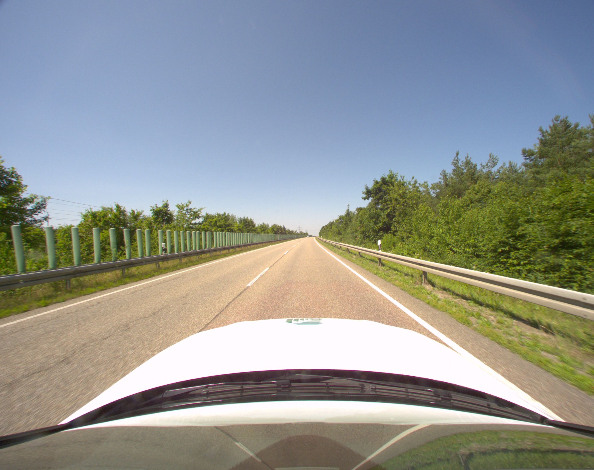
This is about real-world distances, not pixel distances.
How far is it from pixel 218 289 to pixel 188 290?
858 millimetres

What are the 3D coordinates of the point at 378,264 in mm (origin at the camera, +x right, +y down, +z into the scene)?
(3731, 1460, 10667)

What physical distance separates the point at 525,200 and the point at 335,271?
24.1 feet

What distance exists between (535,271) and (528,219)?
310cm

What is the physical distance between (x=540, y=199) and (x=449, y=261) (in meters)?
3.56

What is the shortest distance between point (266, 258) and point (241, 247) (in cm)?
931

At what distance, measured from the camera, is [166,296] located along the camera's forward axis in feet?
18.7

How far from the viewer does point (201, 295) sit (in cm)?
581

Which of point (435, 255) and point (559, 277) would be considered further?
point (435, 255)

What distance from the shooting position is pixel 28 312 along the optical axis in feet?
15.2

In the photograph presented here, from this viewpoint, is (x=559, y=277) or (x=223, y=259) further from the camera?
(x=223, y=259)

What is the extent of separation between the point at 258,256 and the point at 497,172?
38.0 metres

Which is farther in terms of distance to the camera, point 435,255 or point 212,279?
point 435,255

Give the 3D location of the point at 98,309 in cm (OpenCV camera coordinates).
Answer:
(-439, 160, 481)

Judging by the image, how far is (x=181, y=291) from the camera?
20.5 feet

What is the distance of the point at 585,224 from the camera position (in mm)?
6620

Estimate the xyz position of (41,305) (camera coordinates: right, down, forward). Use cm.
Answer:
(-594, 162, 509)

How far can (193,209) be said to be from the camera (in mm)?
32411

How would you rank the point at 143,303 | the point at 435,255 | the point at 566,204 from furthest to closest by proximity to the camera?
the point at 435,255 → the point at 566,204 → the point at 143,303

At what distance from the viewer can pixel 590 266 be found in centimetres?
563

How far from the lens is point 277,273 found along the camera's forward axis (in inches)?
350

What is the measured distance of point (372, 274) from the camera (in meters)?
8.38

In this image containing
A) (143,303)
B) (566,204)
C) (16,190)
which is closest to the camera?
(143,303)
